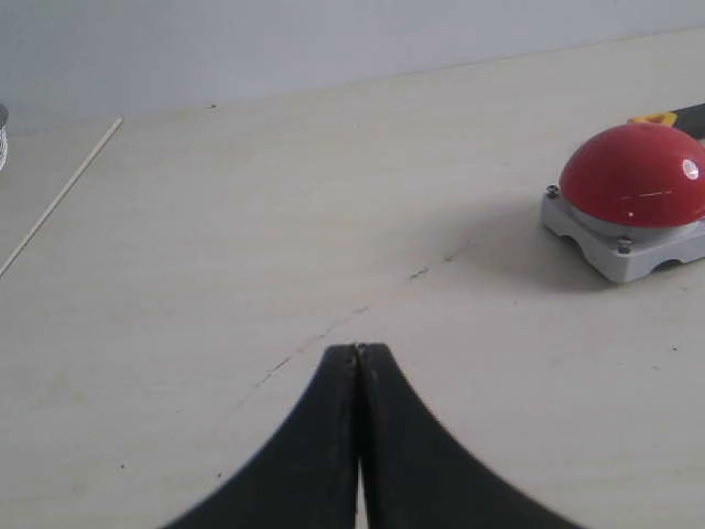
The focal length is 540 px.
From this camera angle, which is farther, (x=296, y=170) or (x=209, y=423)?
(x=296, y=170)

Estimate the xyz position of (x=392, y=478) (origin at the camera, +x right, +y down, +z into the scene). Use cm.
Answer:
(0.5, 3.0, 6.8)

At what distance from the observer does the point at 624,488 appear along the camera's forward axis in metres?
0.241

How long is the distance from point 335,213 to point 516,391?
0.214m

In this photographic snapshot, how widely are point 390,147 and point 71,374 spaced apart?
32.6 cm

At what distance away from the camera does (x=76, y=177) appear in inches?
22.96

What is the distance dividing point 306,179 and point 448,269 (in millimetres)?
183

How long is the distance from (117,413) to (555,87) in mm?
488

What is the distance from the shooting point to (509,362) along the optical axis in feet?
0.994

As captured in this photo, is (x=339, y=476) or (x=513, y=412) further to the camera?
(x=513, y=412)

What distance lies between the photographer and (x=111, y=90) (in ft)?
2.165

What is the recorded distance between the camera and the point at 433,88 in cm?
60.4

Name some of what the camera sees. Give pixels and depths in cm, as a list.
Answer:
- red button [636,173]: 30.3 cm

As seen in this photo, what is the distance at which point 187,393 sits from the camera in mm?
325

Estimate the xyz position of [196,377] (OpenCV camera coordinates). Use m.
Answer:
(-0.094, 0.084, 0.334)

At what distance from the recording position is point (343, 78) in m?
0.647

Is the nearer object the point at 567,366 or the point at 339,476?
the point at 339,476

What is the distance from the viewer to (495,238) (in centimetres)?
38.8
